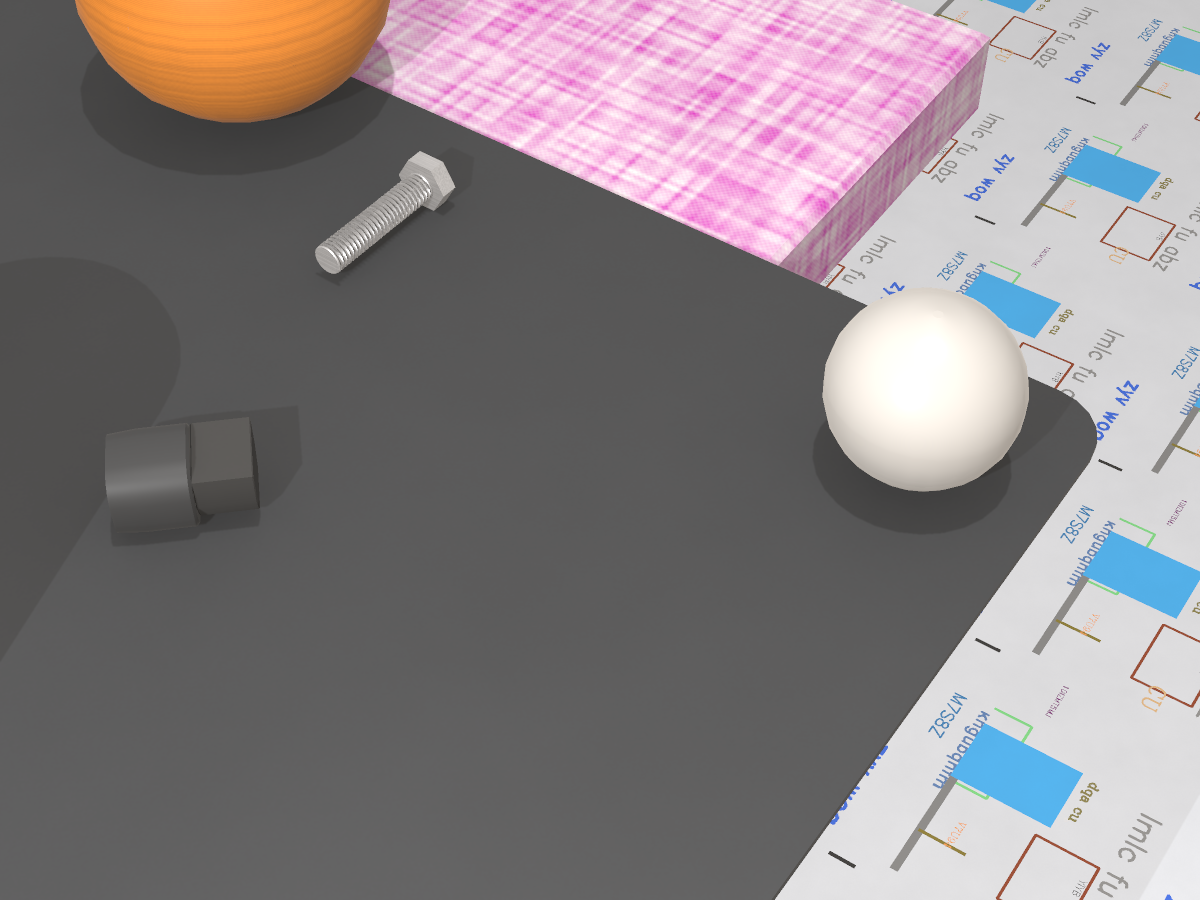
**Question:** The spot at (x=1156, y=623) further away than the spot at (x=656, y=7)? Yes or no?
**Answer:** yes

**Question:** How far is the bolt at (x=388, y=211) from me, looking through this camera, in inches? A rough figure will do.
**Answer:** 19 in

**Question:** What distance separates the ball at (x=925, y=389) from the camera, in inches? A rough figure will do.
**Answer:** 15 in

